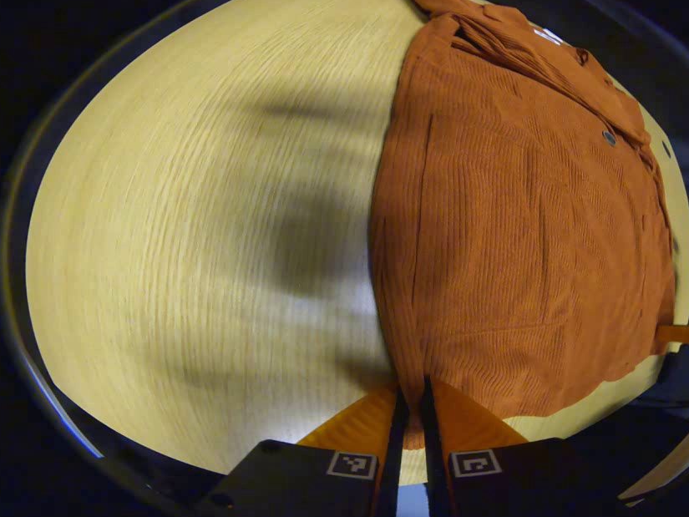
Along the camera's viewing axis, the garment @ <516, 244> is 13.8 cm out.
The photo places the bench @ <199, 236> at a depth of 12.3 cm.
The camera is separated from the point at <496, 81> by 12.7 cm.
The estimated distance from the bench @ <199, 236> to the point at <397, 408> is 13.4 cm.
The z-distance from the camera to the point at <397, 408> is 10.2 cm.
